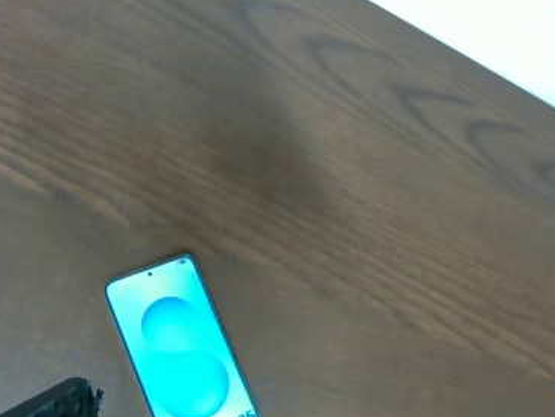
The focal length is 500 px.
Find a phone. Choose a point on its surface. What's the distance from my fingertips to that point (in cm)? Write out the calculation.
Where the fingertips would meet: at (322, 410), depth ~ 9.5 cm
Phone: at (166, 318), depth ~ 36.6 cm
Forward = object depth - fingertip depth = 36.6 - 9.5 = 27.1 cm
Right of the fingertips ~ -11.9 cm
Down from the fingertips ~ 2.8 cm
Total distance = sqrt(forward**2 + right**2 + down**2) = sqrt(27.1**2 + (-11.9)**2 + 2.8**2) = 29.7 cm
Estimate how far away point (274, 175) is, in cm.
44.8
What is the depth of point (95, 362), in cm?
34.8
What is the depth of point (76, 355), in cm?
34.5
